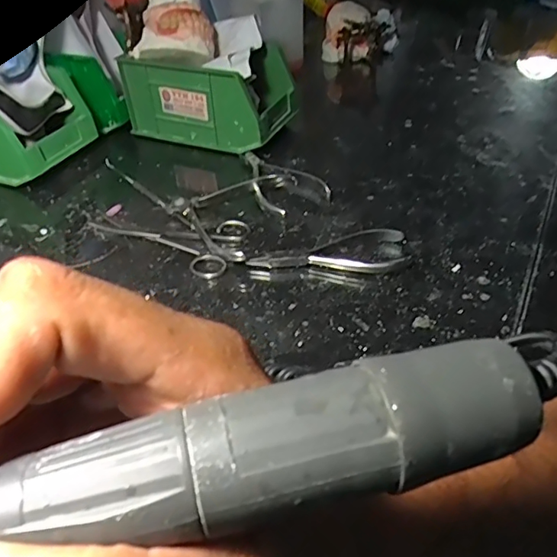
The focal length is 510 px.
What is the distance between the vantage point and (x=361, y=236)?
0.426 m

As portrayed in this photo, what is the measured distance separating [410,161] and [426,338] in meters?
0.246

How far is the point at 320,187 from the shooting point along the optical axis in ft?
1.599

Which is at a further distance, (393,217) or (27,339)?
(393,217)

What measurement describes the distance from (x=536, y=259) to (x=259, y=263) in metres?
0.218

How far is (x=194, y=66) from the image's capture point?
1.698ft

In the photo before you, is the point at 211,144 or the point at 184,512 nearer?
the point at 184,512

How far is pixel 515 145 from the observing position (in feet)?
1.827

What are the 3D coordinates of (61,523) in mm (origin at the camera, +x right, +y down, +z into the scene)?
(-38, 43, 91)

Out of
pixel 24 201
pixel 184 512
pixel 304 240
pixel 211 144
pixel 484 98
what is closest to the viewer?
pixel 184 512

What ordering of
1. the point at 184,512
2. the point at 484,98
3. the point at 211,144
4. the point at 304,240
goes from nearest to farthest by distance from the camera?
the point at 184,512
the point at 304,240
the point at 211,144
the point at 484,98

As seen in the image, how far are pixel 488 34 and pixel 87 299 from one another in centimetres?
152.0

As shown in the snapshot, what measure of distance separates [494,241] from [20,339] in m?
0.397

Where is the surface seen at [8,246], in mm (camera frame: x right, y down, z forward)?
(-231, -28, 438)

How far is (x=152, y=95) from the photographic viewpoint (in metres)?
0.562

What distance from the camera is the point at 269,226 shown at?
451 millimetres

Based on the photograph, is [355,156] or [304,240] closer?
[304,240]

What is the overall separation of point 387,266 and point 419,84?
42.5cm

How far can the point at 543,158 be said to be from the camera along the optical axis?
1.724 feet

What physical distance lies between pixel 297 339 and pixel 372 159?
0.251m

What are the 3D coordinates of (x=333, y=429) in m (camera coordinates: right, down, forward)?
(0.011, 0.029, 0.100)

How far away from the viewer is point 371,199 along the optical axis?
479mm

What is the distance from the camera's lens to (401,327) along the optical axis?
35.1 cm
